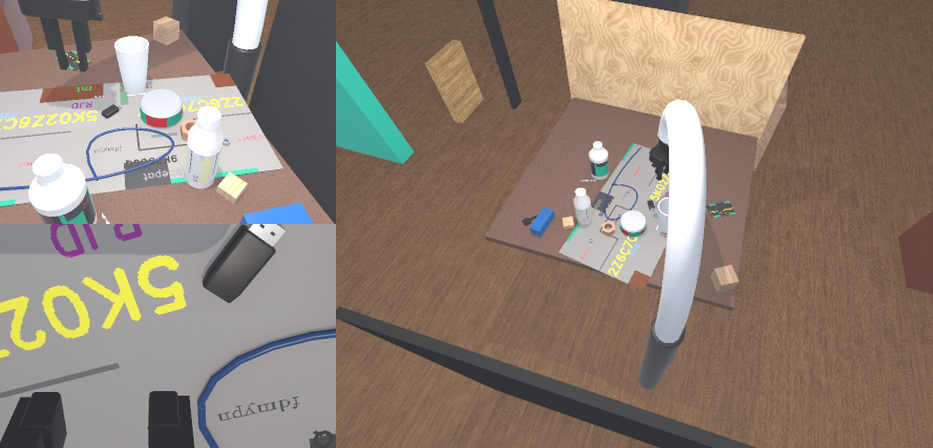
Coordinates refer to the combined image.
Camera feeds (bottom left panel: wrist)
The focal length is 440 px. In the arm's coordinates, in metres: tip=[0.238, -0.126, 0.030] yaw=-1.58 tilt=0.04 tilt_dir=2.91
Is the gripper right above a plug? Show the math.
Plug: at (242, 258)
Where the gripper would land: (130, 271)
Offset right in the image ≈ 0.052 m
Offset up in the image ≈ 0.010 m
Image right, in the arm's axes = (cos(yaw), sin(yaw)) = (cos(-1.58), sin(-1.58)) = (-0.009, -1.000)
Image up, in the arm's axes = (-sin(yaw), cos(yaw)) = (1.000, -0.009)
Move = offset right · image right + offset up · image up = 0.052 · (-0.009, -1.000) + 0.010 · (1.000, -0.009) = (0.010, -0.052) m
Target = tip + move = (0.238, -0.126) + (0.010, -0.052) = (0.248, -0.178) m
Distance to move = √(0.010² + (-0.052)²) = 0.053 m
Lined up (within 0.02 m)? 0.053 ≥ 0.02, so no
